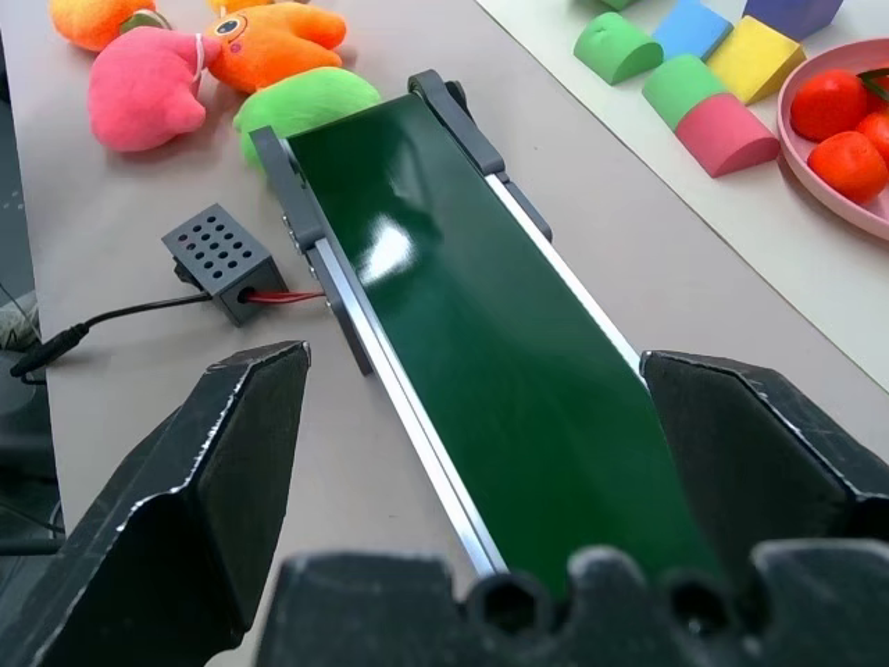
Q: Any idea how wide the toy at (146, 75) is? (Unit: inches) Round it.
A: Maybe 3 inches.
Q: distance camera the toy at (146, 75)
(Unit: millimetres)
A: Close to 374 millimetres.
